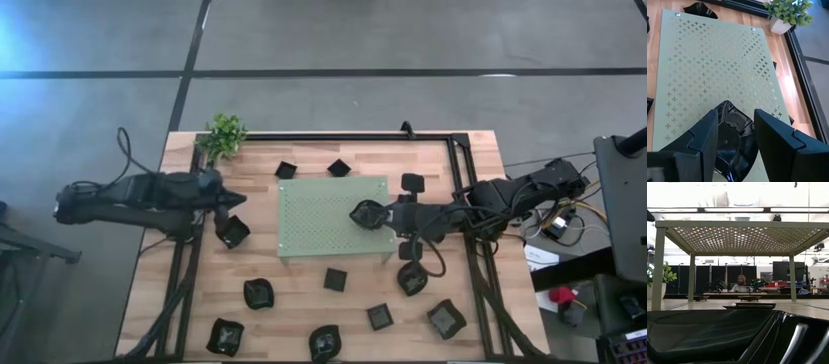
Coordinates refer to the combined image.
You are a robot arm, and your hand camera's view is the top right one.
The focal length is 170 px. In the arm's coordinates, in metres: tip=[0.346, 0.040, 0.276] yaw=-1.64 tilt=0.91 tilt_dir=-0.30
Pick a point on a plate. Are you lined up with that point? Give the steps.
Plate: pixel (732, 132)
Spot straight below the gripper: (691, 163)
Gap right in the image ≈ 0.036 m
Gap up in the image ≈ 0.025 m
Image right, in the arm's axes = (cos(yaw), sin(yaw)) = (cos(-1.64), sin(-1.64)) = (-0.069, -0.998)
Image up, in the arm's axes = (-sin(yaw), cos(yaw)) = (0.998, -0.069)
Move = gap right × image right + gap up × image up = 0.036 × (-0.069, -0.998) + 0.025 × (0.998, -0.069) = (0.022, -0.038) m
Target = tip + move = (0.346, 0.040) + (0.022, -0.038) = (0.368, 0.002) m
Length of the move = √(0.022² + (-0.038)²) = 0.044 m
Lined up (within 0.02 m)? 0.044 ≥ 0.02, so no
